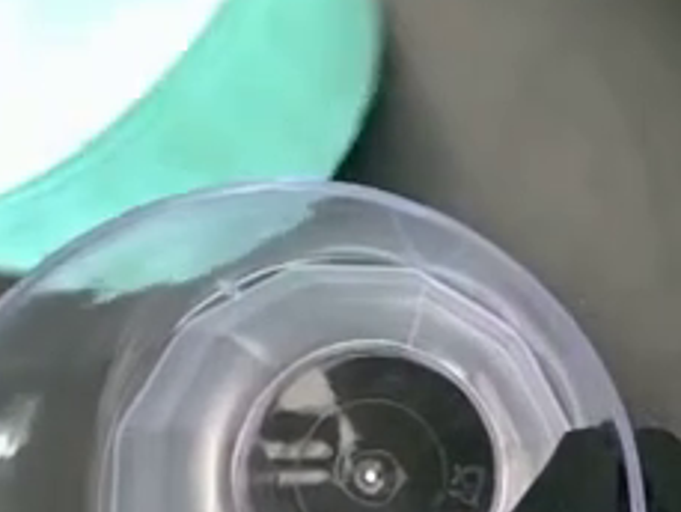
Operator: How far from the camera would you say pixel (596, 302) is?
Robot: Approximately 16.3 centimeters.
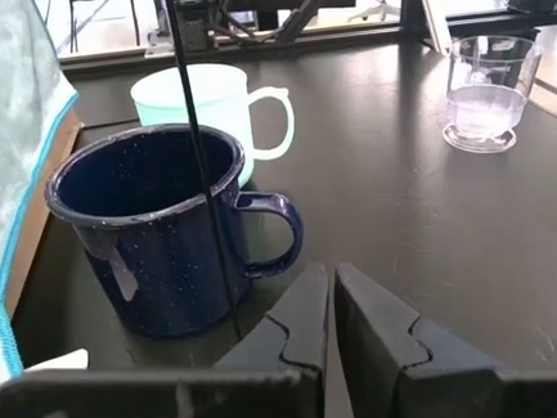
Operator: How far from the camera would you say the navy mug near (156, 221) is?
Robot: Approximately 18.9 centimeters.
